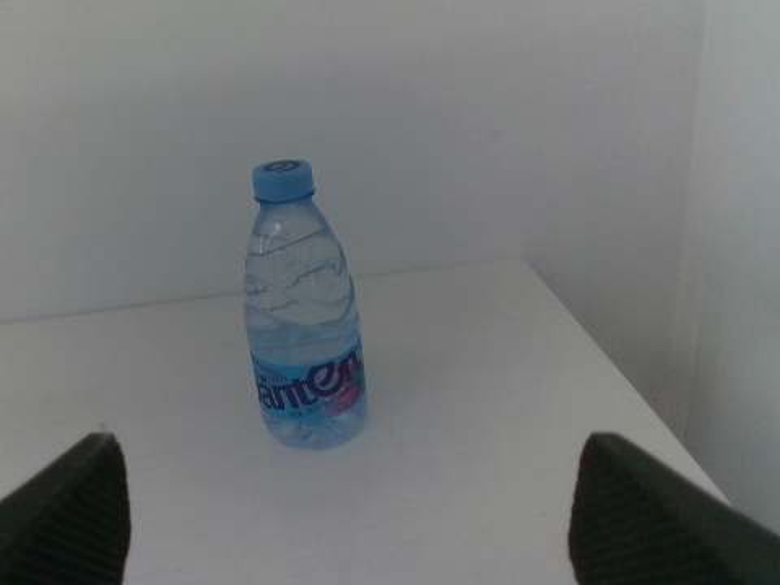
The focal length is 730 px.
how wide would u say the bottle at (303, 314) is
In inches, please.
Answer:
Roughly 2.4 in.
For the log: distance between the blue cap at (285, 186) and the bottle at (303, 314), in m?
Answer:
Roughly 0.070 m.
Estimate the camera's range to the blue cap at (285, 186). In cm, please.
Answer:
Roughly 37.6 cm.
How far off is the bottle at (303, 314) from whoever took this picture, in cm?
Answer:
Roughly 39.6 cm.
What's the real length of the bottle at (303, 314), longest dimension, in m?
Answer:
Roughly 0.167 m.
